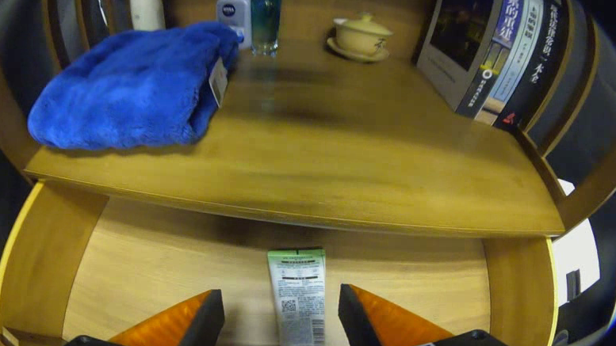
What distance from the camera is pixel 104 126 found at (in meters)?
0.157

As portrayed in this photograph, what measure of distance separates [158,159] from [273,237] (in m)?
0.140

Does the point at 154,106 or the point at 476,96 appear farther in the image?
the point at 476,96

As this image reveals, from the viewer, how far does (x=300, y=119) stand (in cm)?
22.3

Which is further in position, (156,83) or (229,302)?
(229,302)

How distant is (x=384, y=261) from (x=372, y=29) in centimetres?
34.3

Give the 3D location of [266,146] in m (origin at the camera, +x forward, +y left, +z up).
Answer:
(0.193, 0.031, 0.023)

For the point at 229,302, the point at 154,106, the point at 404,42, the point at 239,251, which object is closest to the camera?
the point at 154,106

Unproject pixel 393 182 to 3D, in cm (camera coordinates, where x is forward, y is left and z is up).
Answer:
(18.0, -6.2, -0.7)

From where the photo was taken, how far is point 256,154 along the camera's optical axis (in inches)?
7.30

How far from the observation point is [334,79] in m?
0.292

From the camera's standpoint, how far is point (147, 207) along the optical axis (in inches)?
10.11

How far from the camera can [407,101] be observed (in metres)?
0.272

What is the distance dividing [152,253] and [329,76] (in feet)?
1.000

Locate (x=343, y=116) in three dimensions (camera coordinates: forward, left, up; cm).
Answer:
(23.2, -3.3, 5.9)

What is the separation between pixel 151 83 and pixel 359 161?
0.172 m

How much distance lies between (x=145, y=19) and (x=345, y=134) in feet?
1.122

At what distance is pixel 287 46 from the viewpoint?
1.234ft

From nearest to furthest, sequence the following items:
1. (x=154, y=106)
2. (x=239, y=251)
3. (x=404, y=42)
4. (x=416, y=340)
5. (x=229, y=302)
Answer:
(x=416, y=340) < (x=154, y=106) < (x=229, y=302) < (x=239, y=251) < (x=404, y=42)

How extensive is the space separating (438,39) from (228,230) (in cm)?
40.6

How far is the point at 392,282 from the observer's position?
0.756 feet

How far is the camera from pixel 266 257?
0.235m
